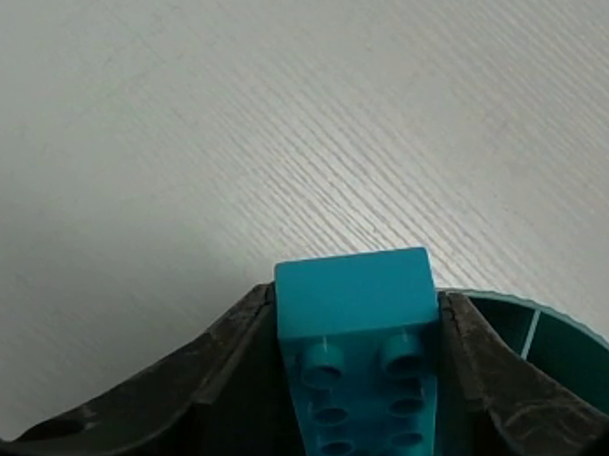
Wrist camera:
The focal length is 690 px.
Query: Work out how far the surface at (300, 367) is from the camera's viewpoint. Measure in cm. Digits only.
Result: 13.7
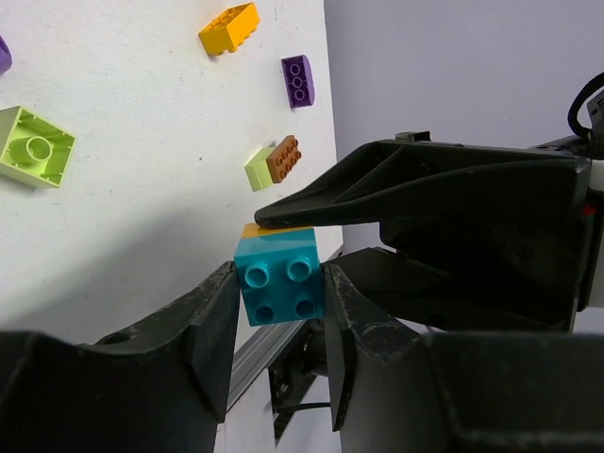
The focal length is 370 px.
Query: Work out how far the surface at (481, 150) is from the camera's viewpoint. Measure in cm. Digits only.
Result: 14.6
